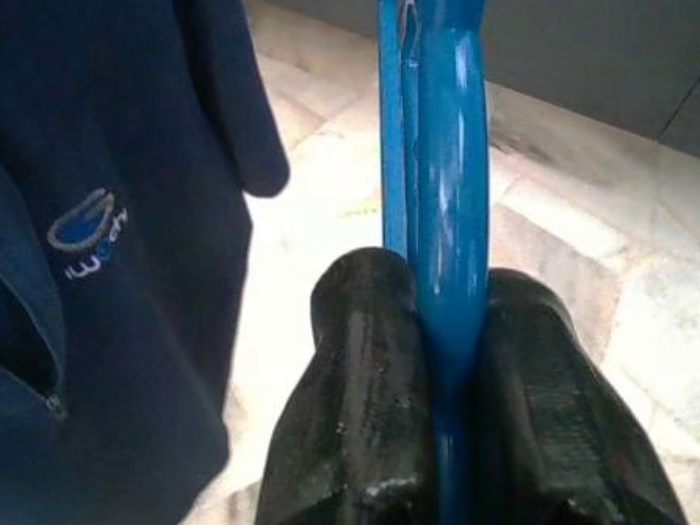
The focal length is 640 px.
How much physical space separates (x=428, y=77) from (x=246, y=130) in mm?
301

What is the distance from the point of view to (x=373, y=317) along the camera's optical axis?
7.4cm

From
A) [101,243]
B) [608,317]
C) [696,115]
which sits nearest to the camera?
[101,243]

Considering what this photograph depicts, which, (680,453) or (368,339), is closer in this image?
(368,339)

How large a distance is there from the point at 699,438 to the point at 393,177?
33.35 inches

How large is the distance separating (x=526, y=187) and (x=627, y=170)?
0.181 m

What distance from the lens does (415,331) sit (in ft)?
0.242

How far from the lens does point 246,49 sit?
332 mm

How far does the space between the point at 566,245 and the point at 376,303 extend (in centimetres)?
91.6

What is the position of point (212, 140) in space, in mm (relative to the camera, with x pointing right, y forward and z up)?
(-80, 364, 71)

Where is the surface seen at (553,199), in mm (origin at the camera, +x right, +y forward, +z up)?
(320, 973, 98)

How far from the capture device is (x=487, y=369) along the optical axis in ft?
0.233

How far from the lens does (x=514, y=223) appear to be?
3.113 ft

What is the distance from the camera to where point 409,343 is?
0.071 m

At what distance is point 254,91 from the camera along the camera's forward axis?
0.351 meters

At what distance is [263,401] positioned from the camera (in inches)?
31.64

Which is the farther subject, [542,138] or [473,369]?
[542,138]

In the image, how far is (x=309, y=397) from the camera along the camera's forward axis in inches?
2.68

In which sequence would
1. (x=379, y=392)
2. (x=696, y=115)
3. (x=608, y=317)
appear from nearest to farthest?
(x=379, y=392), (x=696, y=115), (x=608, y=317)

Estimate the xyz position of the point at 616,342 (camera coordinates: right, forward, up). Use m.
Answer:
(0.369, 0.864, -0.111)

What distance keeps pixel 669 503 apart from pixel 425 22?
0.192ft

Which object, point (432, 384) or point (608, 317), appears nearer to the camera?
point (432, 384)

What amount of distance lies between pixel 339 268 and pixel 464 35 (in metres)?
0.035
